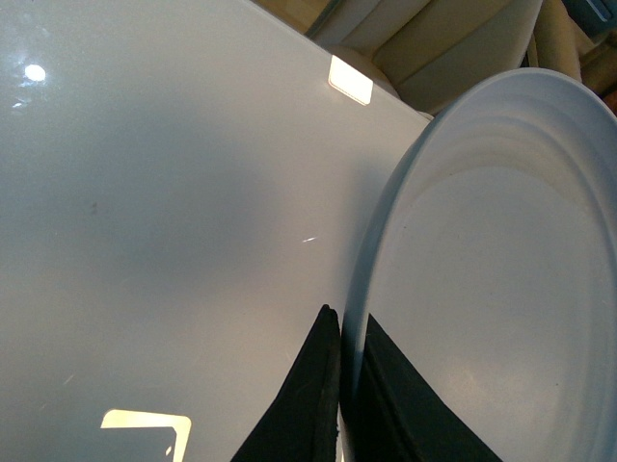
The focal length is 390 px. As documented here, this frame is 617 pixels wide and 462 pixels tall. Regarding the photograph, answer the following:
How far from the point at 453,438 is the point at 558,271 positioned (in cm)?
14.0

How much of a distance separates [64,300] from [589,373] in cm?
36.9

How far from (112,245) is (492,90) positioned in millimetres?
339

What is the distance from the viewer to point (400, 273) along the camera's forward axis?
0.396 ft

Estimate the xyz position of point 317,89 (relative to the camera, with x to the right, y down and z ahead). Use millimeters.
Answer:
(14, -213, 554)

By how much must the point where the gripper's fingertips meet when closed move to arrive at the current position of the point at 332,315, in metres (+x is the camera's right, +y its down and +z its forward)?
(-0.003, -0.003, -0.011)

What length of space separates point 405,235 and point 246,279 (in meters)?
0.321

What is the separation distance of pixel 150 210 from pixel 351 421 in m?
0.349

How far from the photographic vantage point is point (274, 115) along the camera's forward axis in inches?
19.73

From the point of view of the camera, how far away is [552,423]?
0.529 feet

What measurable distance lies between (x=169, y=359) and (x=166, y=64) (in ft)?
1.056

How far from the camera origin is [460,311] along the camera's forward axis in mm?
134

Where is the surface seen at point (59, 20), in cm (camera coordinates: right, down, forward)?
(-24.8, -21.6, 38.0)

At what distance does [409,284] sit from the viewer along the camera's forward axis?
12.3 centimetres

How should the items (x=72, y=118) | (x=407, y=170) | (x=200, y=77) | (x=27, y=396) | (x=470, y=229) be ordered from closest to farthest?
1. (x=407, y=170)
2. (x=470, y=229)
3. (x=27, y=396)
4. (x=72, y=118)
5. (x=200, y=77)

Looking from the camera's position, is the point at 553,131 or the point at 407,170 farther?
the point at 553,131

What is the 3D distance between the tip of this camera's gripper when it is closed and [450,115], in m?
0.067

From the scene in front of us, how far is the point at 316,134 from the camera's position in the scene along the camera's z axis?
534 mm

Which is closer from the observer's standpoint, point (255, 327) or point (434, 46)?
point (255, 327)

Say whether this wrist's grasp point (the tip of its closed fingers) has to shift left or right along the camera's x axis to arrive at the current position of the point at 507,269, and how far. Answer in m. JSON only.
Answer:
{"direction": "right", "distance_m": 0.070}

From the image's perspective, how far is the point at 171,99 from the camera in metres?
0.427

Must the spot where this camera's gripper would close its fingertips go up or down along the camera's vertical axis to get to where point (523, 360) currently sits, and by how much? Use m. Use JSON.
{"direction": "down", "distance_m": 0.028}

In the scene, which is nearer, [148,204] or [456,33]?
[148,204]

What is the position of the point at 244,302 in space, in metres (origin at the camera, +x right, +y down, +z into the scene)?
(-0.069, 0.072, 0.417)

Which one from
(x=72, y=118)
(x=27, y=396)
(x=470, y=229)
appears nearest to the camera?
(x=470, y=229)

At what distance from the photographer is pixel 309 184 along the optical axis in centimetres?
50.5

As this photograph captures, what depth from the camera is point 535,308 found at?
0.158m
